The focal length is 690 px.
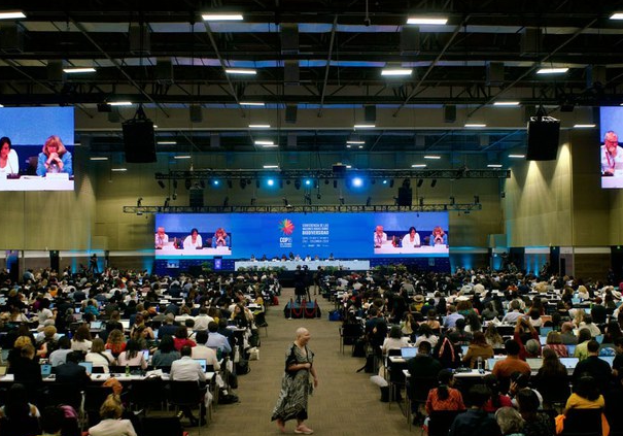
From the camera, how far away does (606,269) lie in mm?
27733

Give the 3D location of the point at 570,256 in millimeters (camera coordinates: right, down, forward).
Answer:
(10748, 1577, 28159)

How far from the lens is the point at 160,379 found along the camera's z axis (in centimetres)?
802

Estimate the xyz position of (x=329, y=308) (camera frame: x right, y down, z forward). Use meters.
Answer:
(0.67, 3.47, 26.26)

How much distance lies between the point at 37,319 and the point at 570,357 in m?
10.5

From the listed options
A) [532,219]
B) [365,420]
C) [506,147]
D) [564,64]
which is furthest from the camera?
[506,147]

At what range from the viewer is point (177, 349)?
985 cm

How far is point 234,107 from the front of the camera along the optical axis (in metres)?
28.2

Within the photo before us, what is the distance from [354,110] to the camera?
28244mm

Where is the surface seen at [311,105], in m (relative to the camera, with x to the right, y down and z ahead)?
(0.01, -4.62, 28.46)

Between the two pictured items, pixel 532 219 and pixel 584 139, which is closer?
pixel 584 139

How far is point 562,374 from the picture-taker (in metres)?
7.44

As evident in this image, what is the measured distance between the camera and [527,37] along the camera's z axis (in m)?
16.1

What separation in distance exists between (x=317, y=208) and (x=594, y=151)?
53.2ft

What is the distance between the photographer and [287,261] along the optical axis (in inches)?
1465

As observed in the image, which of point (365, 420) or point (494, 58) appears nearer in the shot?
point (365, 420)

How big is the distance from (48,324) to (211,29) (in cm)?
875

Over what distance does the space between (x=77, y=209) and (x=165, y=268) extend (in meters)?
5.95

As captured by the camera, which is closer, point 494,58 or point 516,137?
point 494,58

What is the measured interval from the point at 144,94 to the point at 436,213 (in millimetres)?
22586

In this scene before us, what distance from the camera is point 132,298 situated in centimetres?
1809

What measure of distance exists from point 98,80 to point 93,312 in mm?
9062

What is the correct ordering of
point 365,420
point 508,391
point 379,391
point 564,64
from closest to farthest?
point 508,391
point 365,420
point 379,391
point 564,64
